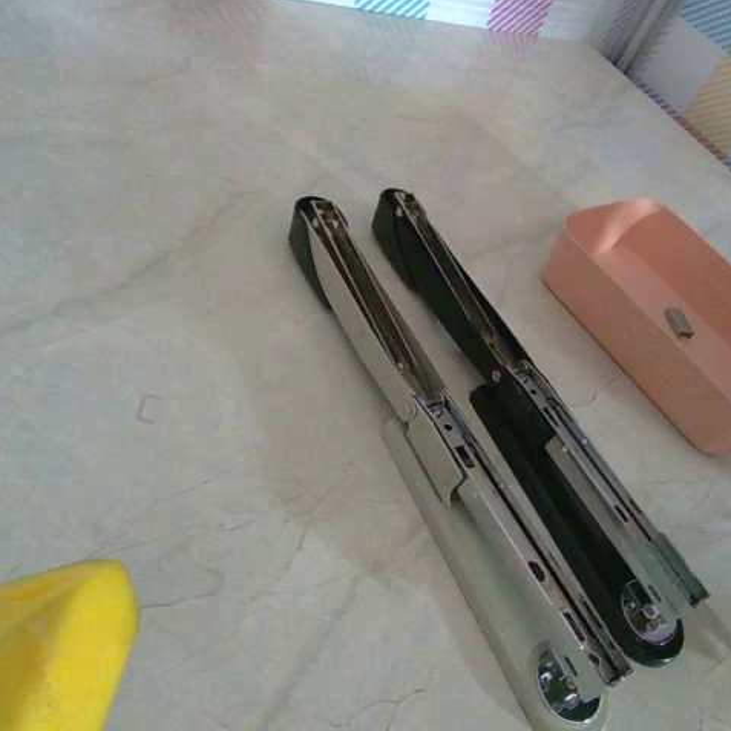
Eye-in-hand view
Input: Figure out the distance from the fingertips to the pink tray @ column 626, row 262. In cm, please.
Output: 41.9 centimetres in a straight line.
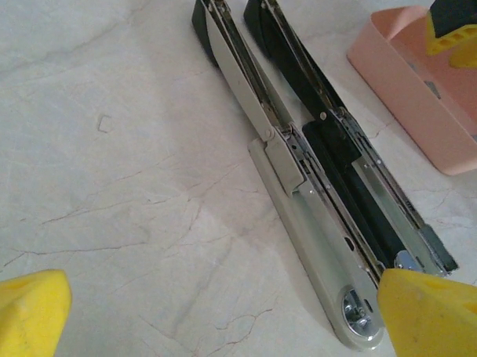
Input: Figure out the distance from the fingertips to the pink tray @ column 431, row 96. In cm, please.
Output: 27.3 centimetres in a straight line.
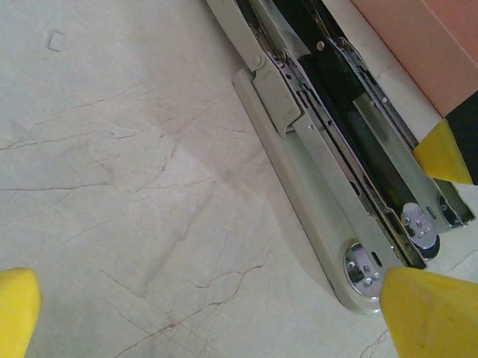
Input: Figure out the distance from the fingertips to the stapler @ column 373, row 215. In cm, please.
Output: 10.7 centimetres in a straight line.
